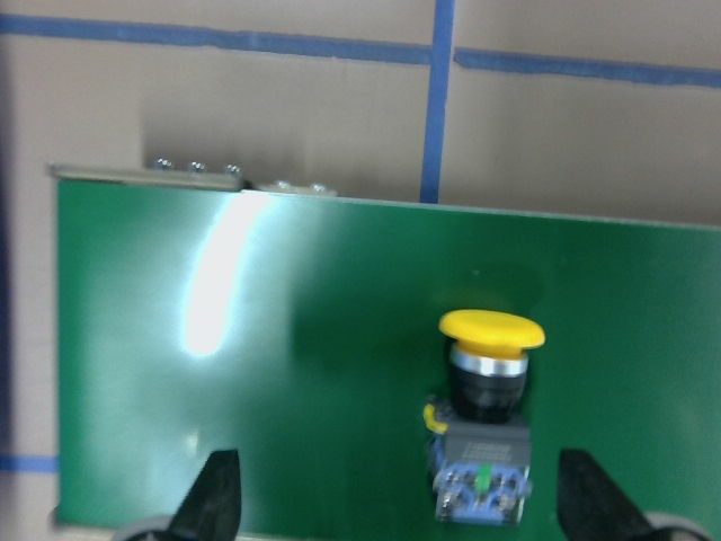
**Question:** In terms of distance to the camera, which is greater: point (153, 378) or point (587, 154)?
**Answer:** point (587, 154)

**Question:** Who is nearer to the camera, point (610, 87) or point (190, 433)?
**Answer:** point (190, 433)

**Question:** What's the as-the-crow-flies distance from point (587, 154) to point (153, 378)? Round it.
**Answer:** 0.26 m

